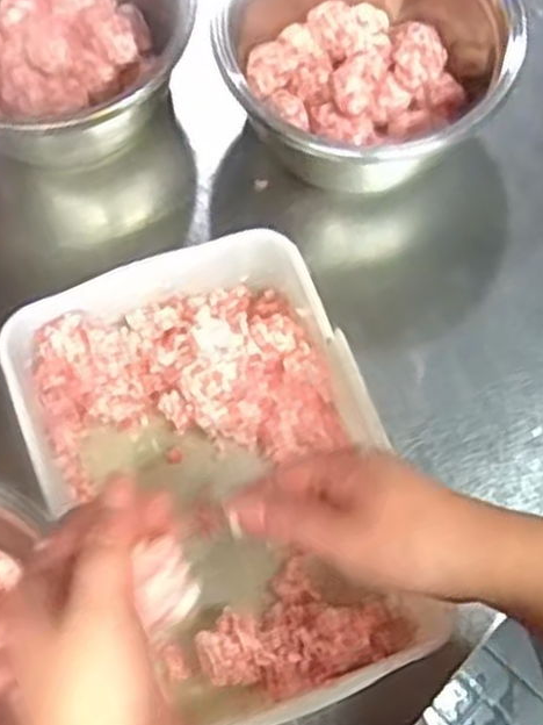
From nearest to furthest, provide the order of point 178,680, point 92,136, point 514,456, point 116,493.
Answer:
1. point 116,493
2. point 178,680
3. point 514,456
4. point 92,136

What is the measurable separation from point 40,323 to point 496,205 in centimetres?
34.9

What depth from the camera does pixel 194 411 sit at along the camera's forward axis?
633mm

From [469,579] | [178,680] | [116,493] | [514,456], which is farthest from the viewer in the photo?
[514,456]

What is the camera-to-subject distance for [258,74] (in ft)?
2.354

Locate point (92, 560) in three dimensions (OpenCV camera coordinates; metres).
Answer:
(-0.072, 0.079, 0.364)

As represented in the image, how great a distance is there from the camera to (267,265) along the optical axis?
2.111 ft

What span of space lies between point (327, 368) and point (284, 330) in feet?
0.127

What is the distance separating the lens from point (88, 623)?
35.3cm

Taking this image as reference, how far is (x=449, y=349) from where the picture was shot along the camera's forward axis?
687mm

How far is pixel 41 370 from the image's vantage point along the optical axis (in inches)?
24.77

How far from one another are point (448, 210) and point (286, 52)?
175mm

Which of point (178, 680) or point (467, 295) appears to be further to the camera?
point (467, 295)

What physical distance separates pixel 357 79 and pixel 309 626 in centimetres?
39.9

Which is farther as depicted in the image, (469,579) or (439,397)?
(439,397)

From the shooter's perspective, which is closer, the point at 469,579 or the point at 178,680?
the point at 469,579

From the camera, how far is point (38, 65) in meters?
0.716

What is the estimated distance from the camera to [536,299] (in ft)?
2.277

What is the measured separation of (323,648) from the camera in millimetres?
572

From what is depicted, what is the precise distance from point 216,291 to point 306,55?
0.702ft

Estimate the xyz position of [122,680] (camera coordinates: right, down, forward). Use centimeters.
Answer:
(-5.8, 12.3, 34.9)

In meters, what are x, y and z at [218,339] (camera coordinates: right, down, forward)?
(-0.035, -0.014, 0.618)

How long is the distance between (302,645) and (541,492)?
0.206 meters
